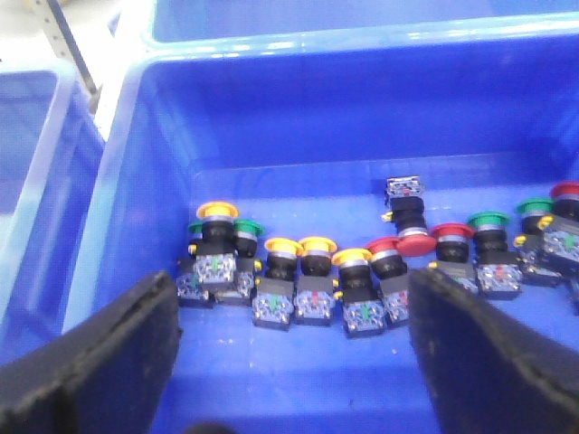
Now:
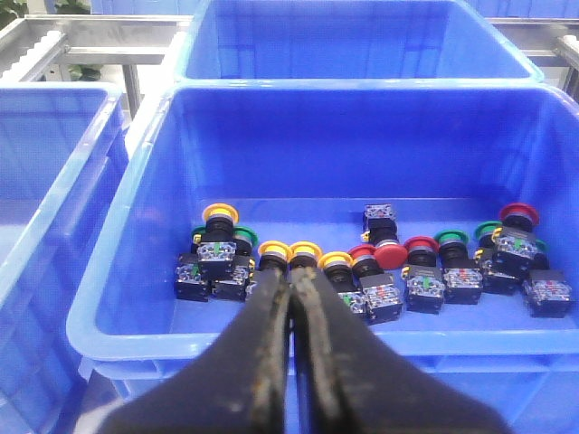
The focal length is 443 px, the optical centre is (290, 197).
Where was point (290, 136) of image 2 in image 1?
[295, 105]
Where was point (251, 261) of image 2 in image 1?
[257, 263]
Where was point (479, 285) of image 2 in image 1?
[517, 286]
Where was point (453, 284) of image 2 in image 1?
[488, 285]
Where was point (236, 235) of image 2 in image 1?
[238, 232]
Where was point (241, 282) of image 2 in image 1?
[246, 293]
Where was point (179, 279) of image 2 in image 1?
[178, 292]
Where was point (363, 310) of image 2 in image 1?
[383, 324]
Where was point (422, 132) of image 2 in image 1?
[461, 90]
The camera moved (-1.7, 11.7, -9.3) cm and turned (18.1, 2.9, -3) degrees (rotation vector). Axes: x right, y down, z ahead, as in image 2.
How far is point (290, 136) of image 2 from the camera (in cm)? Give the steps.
In image 1: (295, 105)
Lens distortion: small
Without the rotation = (295, 105) rotated by (-18.1, -2.9, 3) degrees = (274, 246)
Disparity in y = 246 - 136 = 110 px
Pixels from centre = 246 - 197 = 49 px
Depth = (focal length × move down - pixels from centre × move ahead) / disparity = (443 × 11.7 - 49 × (-9.3)) / 110 = (5183.1 - (-455.7)) / 110 = 5638.8 / 110 = 51.3 cm
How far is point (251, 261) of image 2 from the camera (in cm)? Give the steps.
In image 1: (257, 263)
Lens distortion: small
Without the rotation = (257, 263) rotated by (-18.1, -2.9, 3) degrees = (222, 417)
Disparity in y = 417 - 261 = 156 px
Pixels from centre = 417 - 197 = 220 px
Depth = (focal length × move down - pixels from centre × move ahead) / disparity = (443 × 11.7 - 220 × (-9.3)) / 156 = (5183.1 - (-2046)) / 156 = 7229.1 / 156 = 46.3 cm
